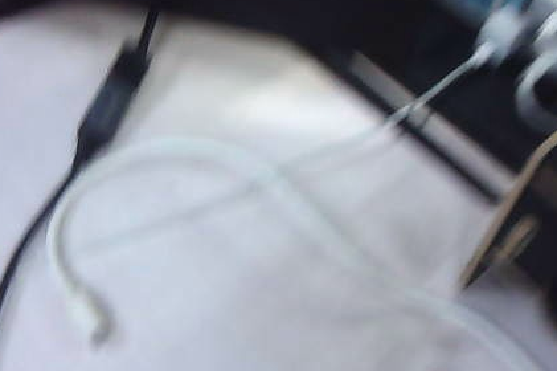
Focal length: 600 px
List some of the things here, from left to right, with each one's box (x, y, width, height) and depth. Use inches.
white cable: [280, 42, 215, 129]; 18.2 in
white power adapter: [476, 5, 57, 60]; 17.9 in

